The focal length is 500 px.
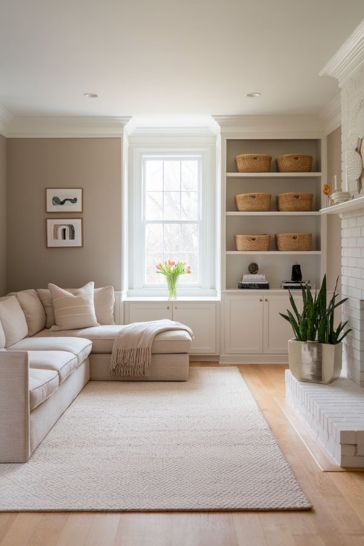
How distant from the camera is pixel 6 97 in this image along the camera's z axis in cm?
469

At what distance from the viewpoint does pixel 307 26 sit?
3.22 meters

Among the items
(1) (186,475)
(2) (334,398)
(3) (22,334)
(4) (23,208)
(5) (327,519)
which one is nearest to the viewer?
(5) (327,519)

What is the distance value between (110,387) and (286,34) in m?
3.14

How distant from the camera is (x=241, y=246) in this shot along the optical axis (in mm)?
5512

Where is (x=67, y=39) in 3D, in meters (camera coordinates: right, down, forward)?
(-0.78, -1.60, 3.40)

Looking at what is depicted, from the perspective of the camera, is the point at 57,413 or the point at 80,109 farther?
the point at 80,109

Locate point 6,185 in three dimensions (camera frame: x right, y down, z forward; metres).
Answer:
(-1.95, -0.97, 5.53)

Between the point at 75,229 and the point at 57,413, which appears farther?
the point at 75,229

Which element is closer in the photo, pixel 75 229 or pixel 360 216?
pixel 360 216

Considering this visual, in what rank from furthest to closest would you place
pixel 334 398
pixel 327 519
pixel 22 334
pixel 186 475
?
1. pixel 22 334
2. pixel 334 398
3. pixel 186 475
4. pixel 327 519

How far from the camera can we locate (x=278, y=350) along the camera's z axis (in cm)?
545

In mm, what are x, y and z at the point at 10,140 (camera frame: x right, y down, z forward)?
(-1904, -1467, 5512)

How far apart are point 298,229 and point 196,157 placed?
1.51m

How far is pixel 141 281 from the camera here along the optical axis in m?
6.07

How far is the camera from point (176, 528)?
2.17 metres

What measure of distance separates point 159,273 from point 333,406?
311 cm

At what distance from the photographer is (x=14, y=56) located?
372 centimetres

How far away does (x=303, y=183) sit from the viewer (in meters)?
5.77

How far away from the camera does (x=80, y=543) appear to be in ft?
6.77

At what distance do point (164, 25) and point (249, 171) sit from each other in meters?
2.50

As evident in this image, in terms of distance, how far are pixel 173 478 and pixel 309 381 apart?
1.51 metres

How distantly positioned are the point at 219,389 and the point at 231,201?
2343 millimetres
